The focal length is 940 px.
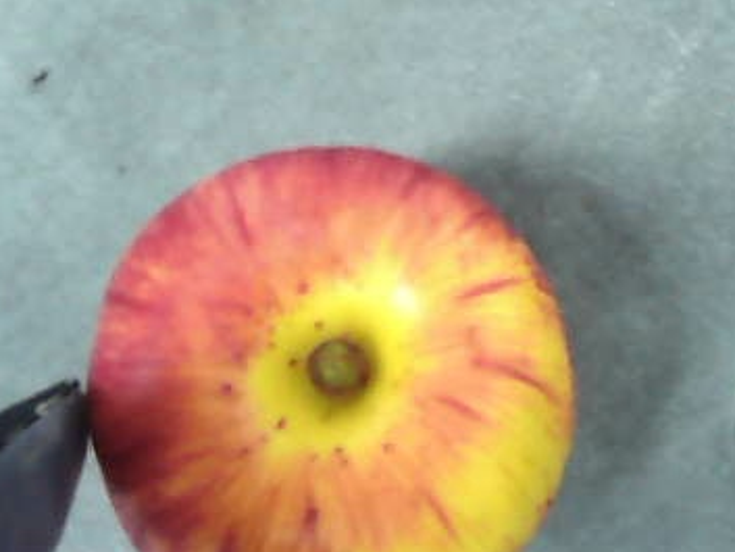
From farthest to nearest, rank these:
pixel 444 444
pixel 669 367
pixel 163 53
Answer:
pixel 163 53 > pixel 669 367 > pixel 444 444

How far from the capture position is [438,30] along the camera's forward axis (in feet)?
0.592

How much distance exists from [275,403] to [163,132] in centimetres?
9.1

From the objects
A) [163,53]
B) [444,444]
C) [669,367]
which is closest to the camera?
[444,444]

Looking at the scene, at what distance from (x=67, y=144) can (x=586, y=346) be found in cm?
11.1

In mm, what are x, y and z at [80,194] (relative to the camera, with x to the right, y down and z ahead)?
(-58, -17, 194)

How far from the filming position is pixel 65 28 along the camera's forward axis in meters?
0.198

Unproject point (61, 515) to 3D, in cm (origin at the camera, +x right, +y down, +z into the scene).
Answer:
(-3.7, 2.9, 11.9)

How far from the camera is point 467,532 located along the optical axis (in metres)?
0.113

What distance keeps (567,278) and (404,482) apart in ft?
0.230

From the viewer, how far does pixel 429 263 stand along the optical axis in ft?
0.378

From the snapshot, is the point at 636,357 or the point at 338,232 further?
the point at 636,357

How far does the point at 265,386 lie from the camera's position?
0.118 metres

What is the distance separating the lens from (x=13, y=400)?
0.633 feet

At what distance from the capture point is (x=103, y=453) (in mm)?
124

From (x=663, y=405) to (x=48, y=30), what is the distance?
144 millimetres

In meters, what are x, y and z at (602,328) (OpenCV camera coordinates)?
(0.043, 0.009, 0.168)

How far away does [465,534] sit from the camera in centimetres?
11.3

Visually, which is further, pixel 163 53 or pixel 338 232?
pixel 163 53

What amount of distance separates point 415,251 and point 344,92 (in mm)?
76

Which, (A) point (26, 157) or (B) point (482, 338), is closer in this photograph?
(B) point (482, 338)

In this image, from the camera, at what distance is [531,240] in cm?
17.2
